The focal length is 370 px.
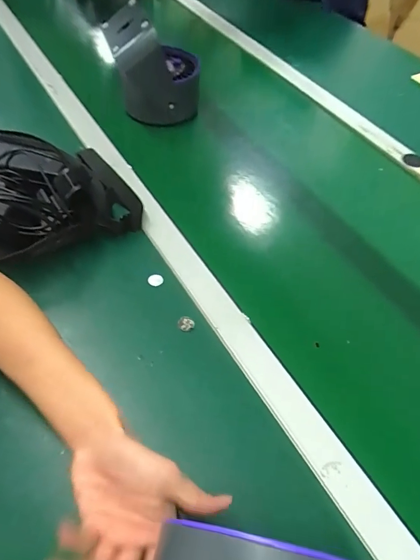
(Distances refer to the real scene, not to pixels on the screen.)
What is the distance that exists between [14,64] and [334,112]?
677 mm

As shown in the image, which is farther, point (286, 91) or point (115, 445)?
point (286, 91)

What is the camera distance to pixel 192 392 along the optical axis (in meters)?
0.394

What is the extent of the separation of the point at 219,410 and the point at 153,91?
53.0cm

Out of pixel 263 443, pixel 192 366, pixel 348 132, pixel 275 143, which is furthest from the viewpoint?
pixel 275 143

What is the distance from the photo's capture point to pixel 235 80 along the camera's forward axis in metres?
0.938

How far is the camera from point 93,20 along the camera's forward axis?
1.099 m

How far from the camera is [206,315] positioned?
44.8 cm

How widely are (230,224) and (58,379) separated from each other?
624 mm

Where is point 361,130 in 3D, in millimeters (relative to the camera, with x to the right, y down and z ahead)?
(277, -269, 748)

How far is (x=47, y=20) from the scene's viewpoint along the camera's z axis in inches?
46.78

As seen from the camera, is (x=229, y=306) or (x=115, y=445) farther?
(x=229, y=306)

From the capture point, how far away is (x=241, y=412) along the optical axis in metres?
0.383

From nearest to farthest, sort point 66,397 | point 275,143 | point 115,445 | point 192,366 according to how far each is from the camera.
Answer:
point 115,445, point 66,397, point 192,366, point 275,143

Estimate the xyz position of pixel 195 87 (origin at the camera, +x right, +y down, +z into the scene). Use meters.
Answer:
(-0.029, -0.340, 0.718)

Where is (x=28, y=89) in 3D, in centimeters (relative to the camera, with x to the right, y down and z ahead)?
(-36.6, -37.5, 77.6)

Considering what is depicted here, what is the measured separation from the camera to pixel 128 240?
51.1 centimetres

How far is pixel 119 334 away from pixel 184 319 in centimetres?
7.7

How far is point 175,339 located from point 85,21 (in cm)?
111.4

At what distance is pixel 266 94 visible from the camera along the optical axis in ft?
2.885

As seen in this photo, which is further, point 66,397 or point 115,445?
point 66,397

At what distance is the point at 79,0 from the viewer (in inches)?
44.57

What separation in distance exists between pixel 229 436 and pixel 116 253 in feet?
0.897
